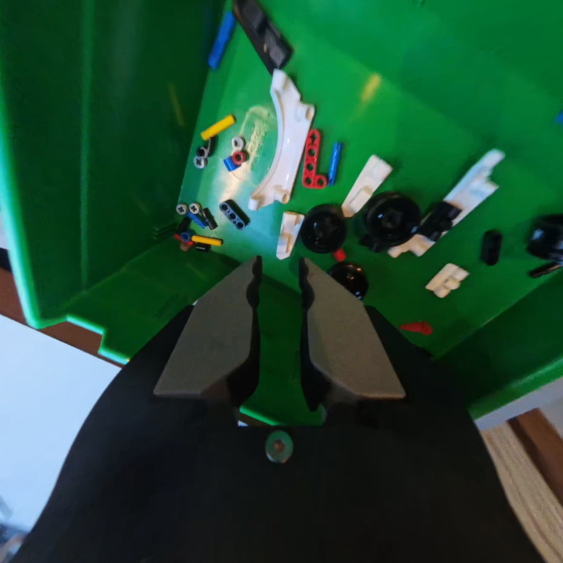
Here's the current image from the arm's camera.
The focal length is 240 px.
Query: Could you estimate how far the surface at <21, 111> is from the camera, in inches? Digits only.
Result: 2.8
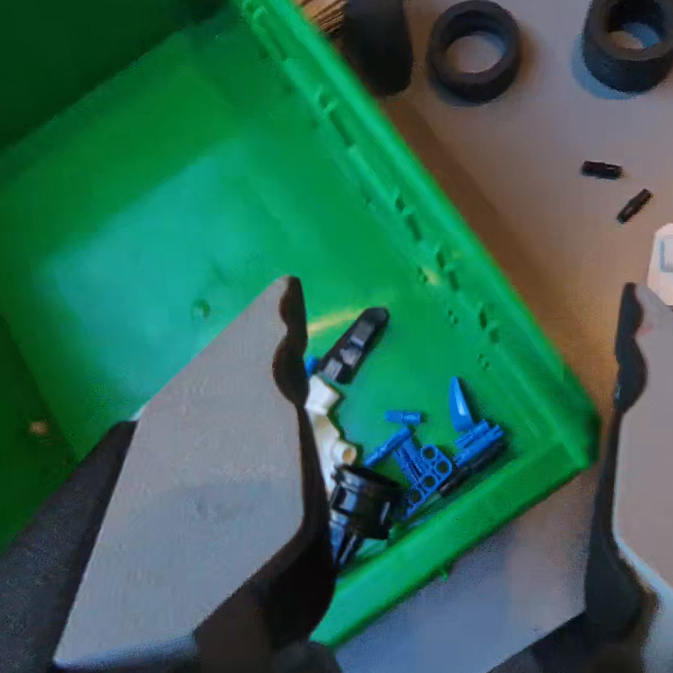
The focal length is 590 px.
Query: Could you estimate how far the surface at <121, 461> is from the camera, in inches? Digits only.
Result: 3.6
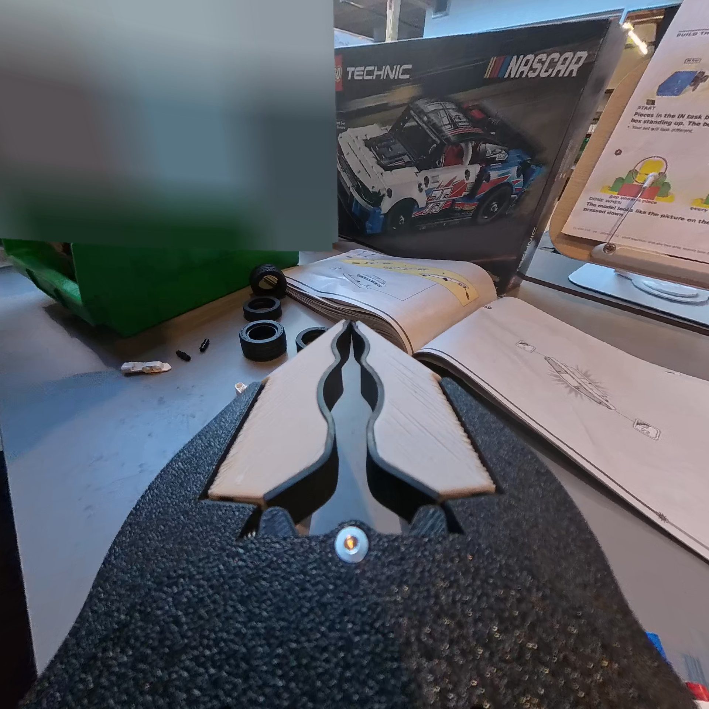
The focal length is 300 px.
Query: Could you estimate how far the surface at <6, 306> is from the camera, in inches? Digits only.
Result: 13.9
